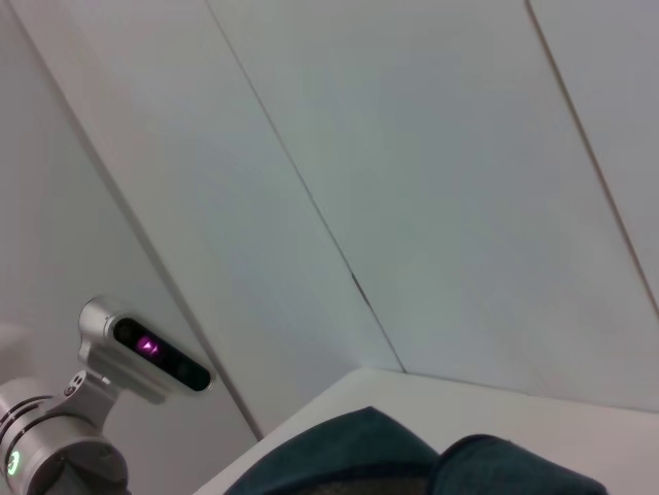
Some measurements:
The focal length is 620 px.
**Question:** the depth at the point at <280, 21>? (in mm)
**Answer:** ~633 millimetres

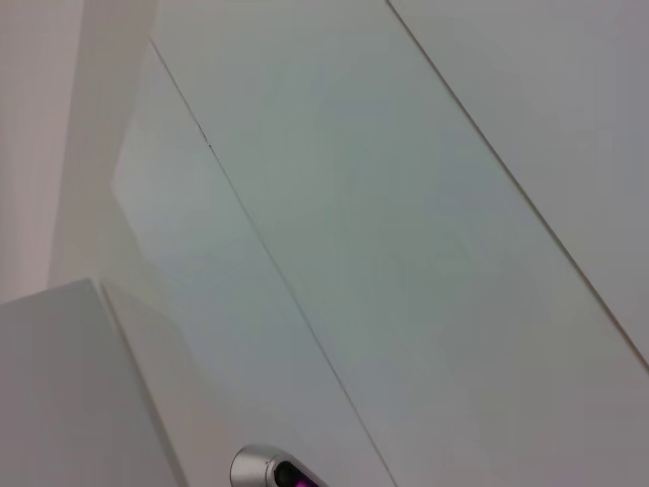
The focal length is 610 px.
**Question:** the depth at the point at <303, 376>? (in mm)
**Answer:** ~854 millimetres

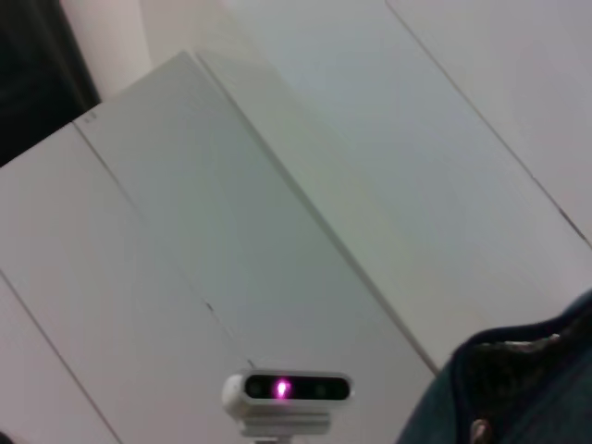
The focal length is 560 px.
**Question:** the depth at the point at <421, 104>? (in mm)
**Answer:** ~789 millimetres

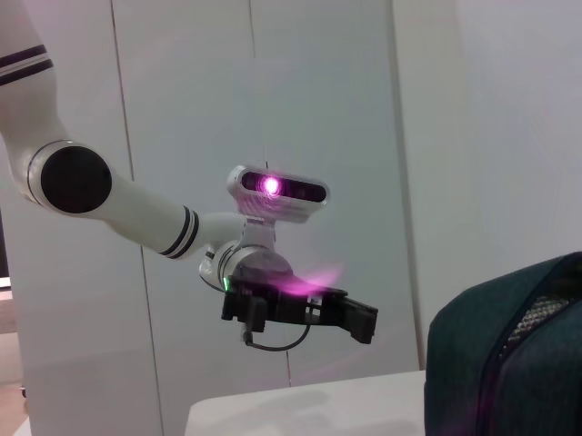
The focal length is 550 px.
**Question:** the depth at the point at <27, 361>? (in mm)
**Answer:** ~1555 millimetres

